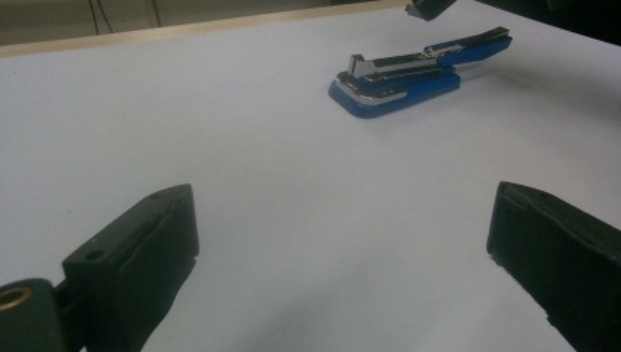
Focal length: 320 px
need distance the surface at x=204, y=166 to the surface at x=98, y=128
(Unit: m)
around 0.092 m

Does the surface at x=98, y=128 lie beyond 0.4 m of the camera? (yes/no)
no

Report the point-to-point distance between the surface at x=12, y=225 and the surface at x=158, y=277. (Unit: m)
around 0.159 m

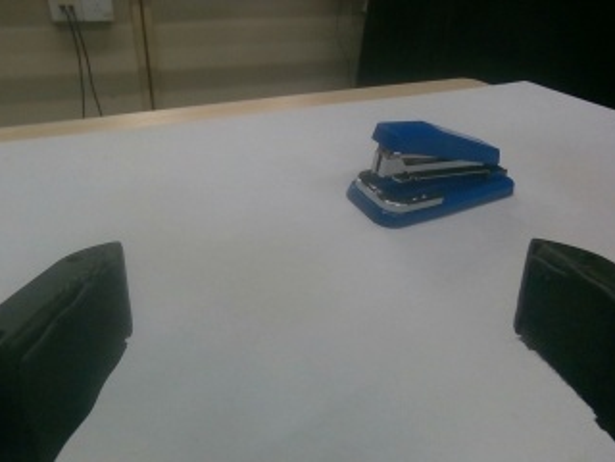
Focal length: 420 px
need distance the surface at x=494, y=339 to the surface at x=377, y=335
(Unit: m)
around 0.061 m

Does the surface at x=494, y=339 lie beyond 0.094 m of the camera? (yes/no)
yes

Report the point-to-point distance between the surface at x=483, y=405 and the surface at x=323, y=33. (Unit: m)
around 1.751 m

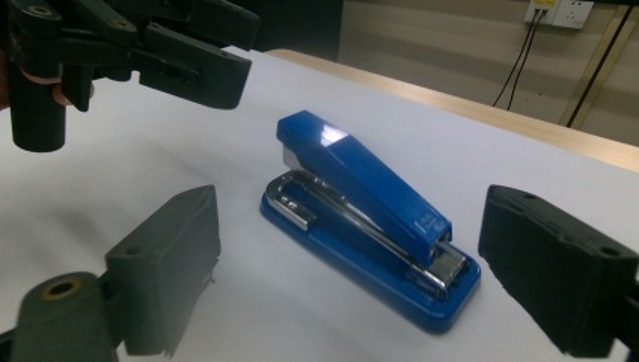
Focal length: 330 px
need distance the surface at x=74, y=340 to the surface at x=139, y=156
(Unit: m)
around 0.256 m

Does the surface at x=152, y=189 lie beyond 0.4 m of the camera? (yes/no)
no

Report the point-to-point distance between the surface at x=544, y=193 and the surface at x=269, y=97. (Unit: m)
around 0.277 m

